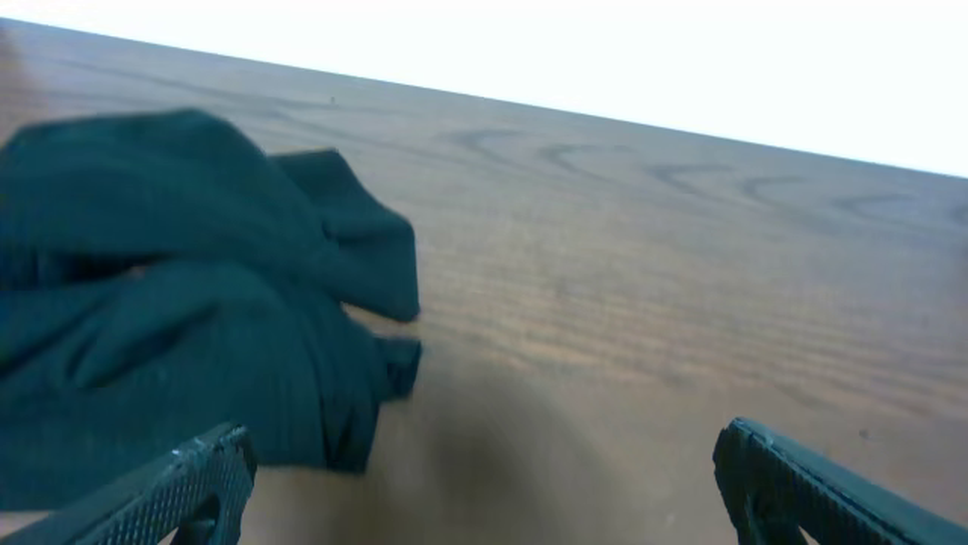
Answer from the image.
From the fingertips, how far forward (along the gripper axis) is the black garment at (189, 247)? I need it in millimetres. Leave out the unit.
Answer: 175
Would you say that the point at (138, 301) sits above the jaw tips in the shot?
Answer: yes
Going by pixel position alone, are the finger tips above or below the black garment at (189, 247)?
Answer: below
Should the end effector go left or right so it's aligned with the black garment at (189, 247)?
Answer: left
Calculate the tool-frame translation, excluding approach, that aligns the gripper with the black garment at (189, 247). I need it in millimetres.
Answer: 163 to the left, then 33 down
